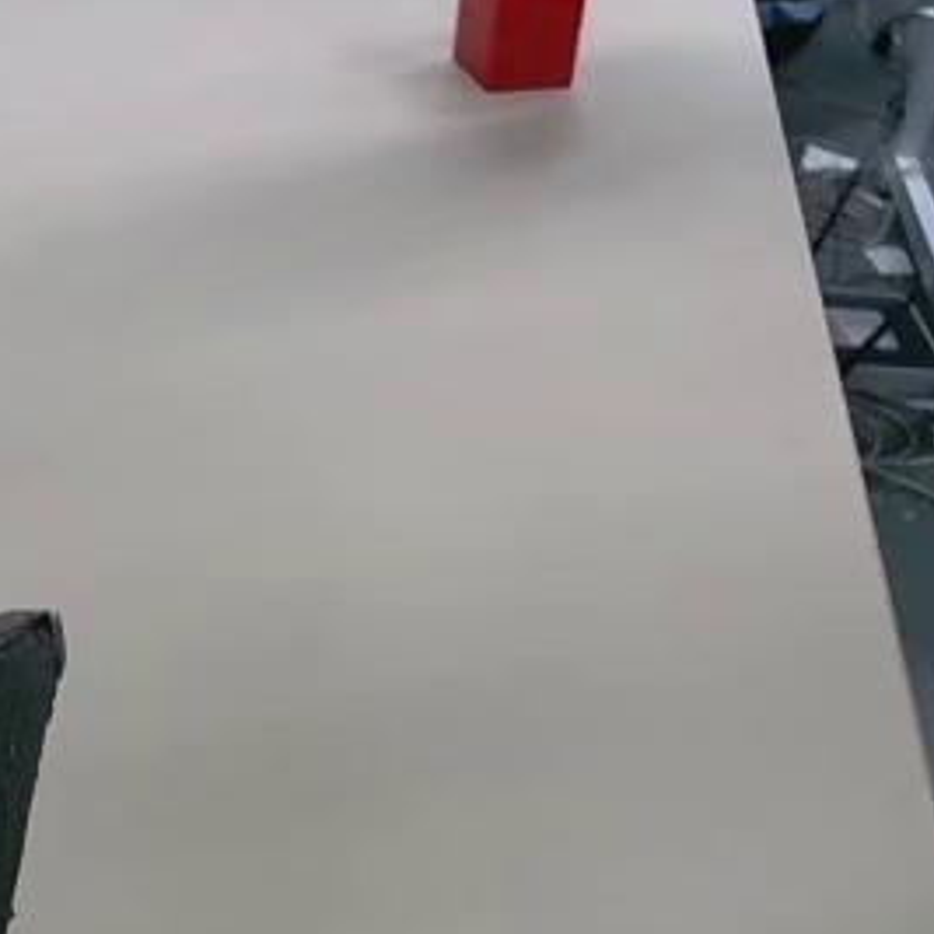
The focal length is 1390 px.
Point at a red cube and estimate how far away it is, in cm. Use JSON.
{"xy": [519, 19], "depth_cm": 41.3}
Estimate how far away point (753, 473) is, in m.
0.28
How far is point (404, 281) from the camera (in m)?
0.33
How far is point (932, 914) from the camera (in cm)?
20.0
